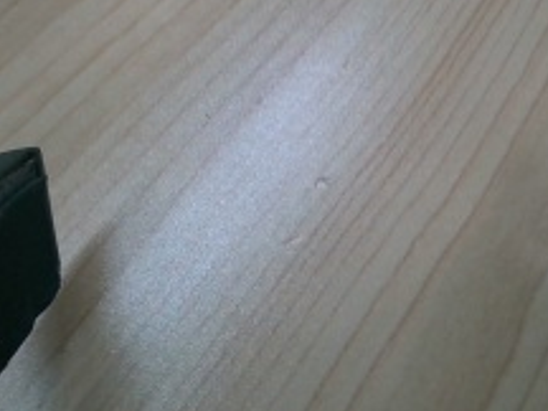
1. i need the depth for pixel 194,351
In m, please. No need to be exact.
0.10 m
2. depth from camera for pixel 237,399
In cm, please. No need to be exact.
9 cm
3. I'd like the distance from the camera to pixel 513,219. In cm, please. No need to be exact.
11 cm
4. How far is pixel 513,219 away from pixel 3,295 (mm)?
89 mm
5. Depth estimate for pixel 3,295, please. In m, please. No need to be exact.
0.07 m
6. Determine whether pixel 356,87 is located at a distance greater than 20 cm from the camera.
No
